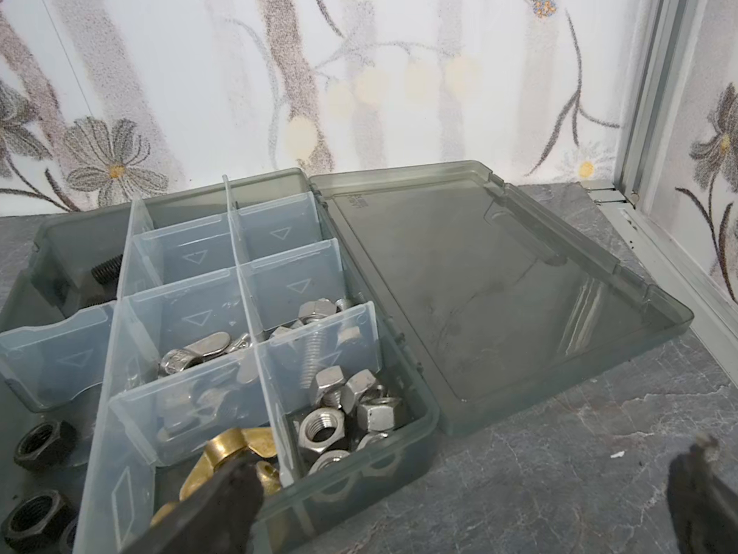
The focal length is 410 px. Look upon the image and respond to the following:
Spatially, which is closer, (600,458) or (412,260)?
(600,458)

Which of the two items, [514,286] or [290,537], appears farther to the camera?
[514,286]

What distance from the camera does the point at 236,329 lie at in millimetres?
307

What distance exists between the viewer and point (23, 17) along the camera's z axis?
1.476 feet

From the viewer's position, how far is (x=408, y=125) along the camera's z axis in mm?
469

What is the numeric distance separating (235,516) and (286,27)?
17.31 inches

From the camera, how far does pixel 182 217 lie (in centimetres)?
40.4

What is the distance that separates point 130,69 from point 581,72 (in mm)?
478

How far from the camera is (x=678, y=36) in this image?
0.349 m

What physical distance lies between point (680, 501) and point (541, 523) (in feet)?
0.424

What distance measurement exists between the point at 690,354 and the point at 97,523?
1.046 feet

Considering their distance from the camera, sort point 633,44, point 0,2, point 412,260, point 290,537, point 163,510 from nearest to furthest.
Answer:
1. point 290,537
2. point 163,510
3. point 412,260
4. point 633,44
5. point 0,2

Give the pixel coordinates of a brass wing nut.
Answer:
(232, 447)

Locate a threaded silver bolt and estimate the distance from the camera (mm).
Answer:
(311,349), 239 mm

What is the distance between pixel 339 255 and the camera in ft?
0.993

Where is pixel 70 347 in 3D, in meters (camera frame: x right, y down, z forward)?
(-0.161, 0.035, 0.276)

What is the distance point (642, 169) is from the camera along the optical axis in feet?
1.413

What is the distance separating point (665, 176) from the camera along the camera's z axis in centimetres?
40.7

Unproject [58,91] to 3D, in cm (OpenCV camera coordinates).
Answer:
(-30.5, -17.9, 48.4)
